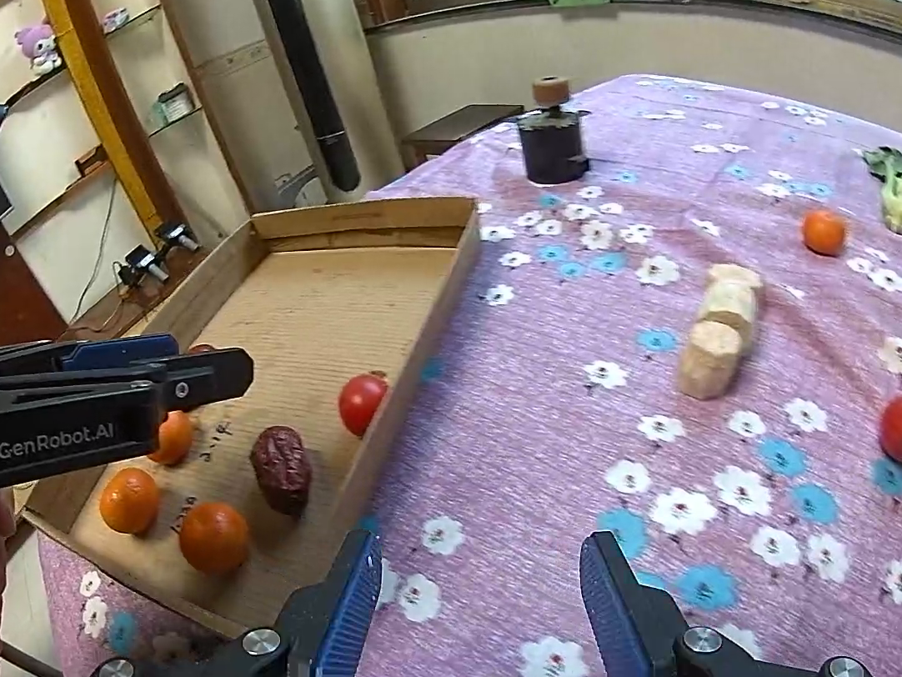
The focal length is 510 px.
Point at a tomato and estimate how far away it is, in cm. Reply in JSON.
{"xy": [359, 398], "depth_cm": 23.6}
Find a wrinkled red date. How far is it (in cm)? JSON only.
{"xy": [280, 463], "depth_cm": 21.8}
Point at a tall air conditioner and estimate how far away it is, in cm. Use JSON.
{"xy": [359, 147], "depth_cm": 178.7}
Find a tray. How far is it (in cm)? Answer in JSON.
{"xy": [331, 293], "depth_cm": 34.3}
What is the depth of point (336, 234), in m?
0.382
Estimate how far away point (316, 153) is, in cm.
181.2
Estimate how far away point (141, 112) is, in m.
1.396
